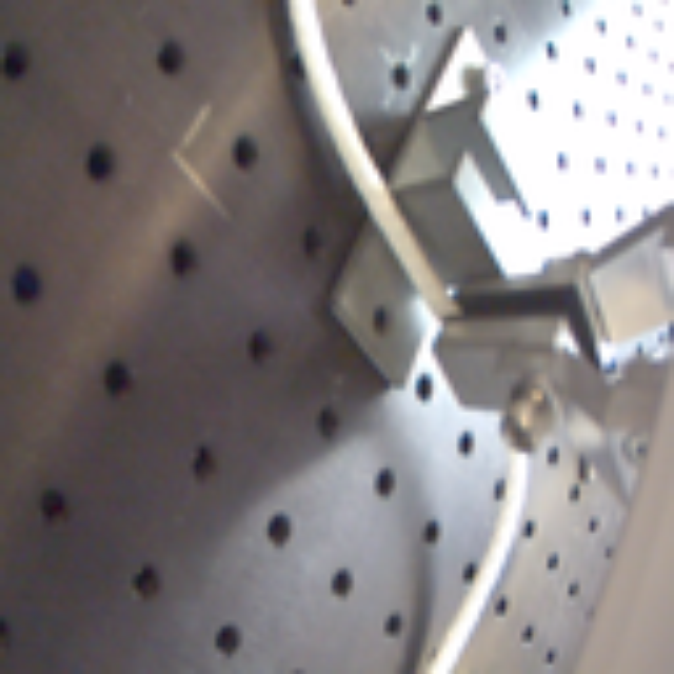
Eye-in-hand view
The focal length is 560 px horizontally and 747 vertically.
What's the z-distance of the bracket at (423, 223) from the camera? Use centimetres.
About 14.6 centimetres
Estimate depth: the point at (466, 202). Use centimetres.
About 12.9 centimetres
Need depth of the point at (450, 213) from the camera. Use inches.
About 5.3 inches
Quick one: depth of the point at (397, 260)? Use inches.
About 5.8 inches
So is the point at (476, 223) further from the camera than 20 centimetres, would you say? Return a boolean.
False
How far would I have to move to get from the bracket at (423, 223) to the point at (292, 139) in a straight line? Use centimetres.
About 3.9 centimetres
